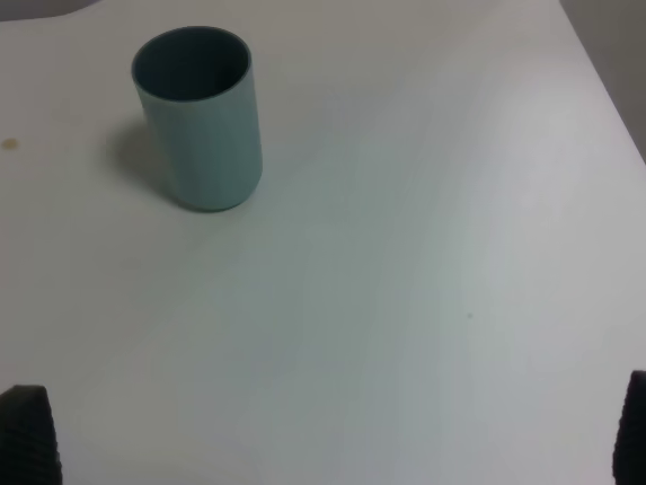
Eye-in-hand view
- the teal cup left-right relation to gripper: Left.
- the teal cup camera range: 43.0cm.
